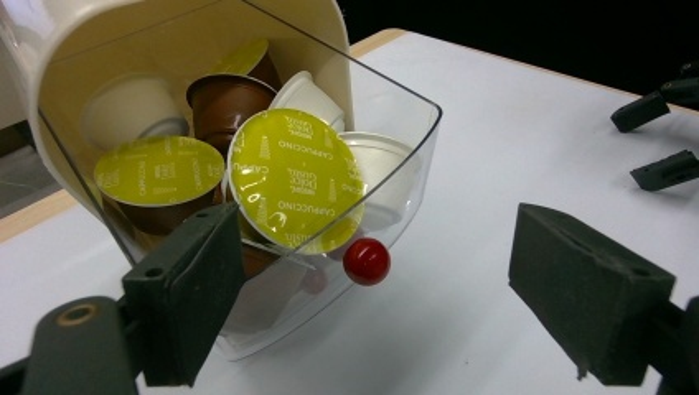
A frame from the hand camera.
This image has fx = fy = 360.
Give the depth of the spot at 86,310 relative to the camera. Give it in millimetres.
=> 62 mm
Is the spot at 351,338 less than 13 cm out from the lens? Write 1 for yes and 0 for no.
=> 0
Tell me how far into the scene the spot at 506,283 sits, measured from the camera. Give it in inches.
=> 10.0 in
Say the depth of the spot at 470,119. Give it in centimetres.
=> 39.4 cm
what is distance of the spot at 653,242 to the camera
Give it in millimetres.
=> 265 mm
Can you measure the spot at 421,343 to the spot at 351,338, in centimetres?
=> 4.6 cm
